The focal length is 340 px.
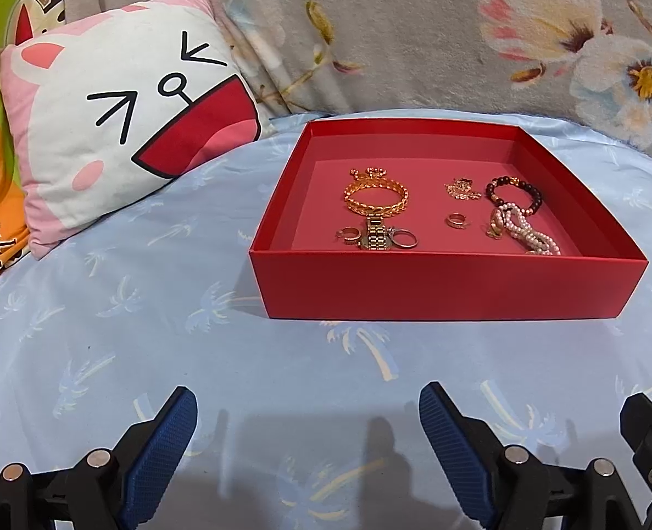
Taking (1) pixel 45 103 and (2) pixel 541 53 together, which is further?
(2) pixel 541 53

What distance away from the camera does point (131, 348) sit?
0.18m

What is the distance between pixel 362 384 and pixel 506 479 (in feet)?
0.32

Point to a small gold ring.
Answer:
(458,220)

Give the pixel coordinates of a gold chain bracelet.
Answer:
(377, 197)

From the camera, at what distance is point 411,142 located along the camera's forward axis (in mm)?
349

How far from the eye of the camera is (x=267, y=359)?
0.559 ft

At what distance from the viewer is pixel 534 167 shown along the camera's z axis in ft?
0.96

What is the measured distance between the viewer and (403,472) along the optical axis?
117mm

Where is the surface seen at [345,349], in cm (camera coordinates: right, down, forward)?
(1.0, 4.4, 17.2)

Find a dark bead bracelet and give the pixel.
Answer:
[514,194]

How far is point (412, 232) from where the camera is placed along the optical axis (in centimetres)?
25.2

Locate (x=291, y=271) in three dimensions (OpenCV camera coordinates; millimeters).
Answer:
(-17, 3, 169)

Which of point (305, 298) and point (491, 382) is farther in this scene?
point (305, 298)

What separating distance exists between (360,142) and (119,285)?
27.9 centimetres

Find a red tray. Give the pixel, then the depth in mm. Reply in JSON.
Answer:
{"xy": [448, 286], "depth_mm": 164}

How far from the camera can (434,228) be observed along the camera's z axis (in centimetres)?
25.5

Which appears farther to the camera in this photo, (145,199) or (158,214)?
(145,199)

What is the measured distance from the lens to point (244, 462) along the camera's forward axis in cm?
12.5

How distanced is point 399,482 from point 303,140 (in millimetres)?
291

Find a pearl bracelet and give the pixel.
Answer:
(528, 232)

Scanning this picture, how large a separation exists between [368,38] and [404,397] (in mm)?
446
